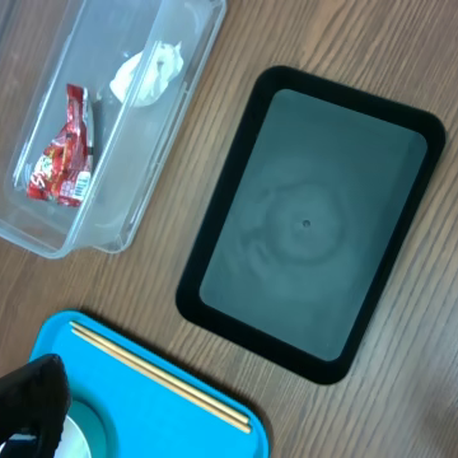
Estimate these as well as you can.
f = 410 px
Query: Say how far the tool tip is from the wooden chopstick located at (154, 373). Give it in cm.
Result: 41.2
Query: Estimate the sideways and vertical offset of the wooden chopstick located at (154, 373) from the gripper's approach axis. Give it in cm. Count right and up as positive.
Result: (-12.4, -27.2)
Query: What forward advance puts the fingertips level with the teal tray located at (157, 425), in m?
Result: 0.261
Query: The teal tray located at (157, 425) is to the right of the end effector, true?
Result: No.
